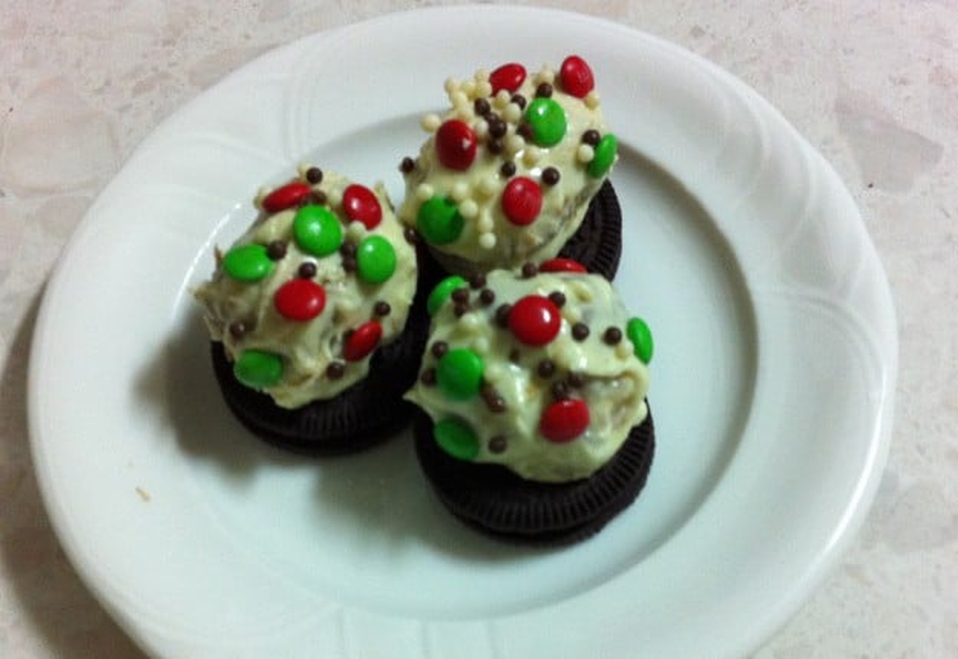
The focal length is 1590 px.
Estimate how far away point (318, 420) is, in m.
0.305
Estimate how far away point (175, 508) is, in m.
0.303
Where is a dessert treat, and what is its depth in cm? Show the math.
Location: (318, 316)
Endpoints: (311, 451), (324, 172)
Apparent size = √((324 − 311)² + (451 − 172)²) = 279 px
Actual size ≈ 5.2 cm
Depth = focal length × actual size ÷ apparent size = 1590 × 5.2 ÷ 279 = 29.6 cm
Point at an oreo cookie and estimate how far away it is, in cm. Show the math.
Location: (535, 500)
Endpoints: (431, 485), (639, 491)
Apparent size = √((639 − 431)² + (491 − 485)²) = 208 px
Actual size ≈ 3.9 cm
Depth = focal length × actual size ÷ apparent size = 1590 × 3.9 ÷ 208 = 29.8 cm
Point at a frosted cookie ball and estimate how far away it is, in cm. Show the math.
Location: (509, 166)
Endpoints: (431, 250), (592, 74)
Apparent size = √((592 − 431)² + (250 − 74)²) = 239 px
Actual size ≈ 4.6 cm
Depth = focal length × actual size ÷ apparent size = 1590 × 4.6 ÷ 239 = 30.6 cm
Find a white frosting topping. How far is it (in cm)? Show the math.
Location: (535, 383)
Endpoints: (431, 344), (646, 408)
Apparent size = √((646 − 431)² + (408 − 344)²) = 224 px
Actual size ≈ 4.0 cm
Depth = focal length × actual size ÷ apparent size = 1590 × 4.0 ÷ 224 = 28.4 cm
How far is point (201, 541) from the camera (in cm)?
29.9
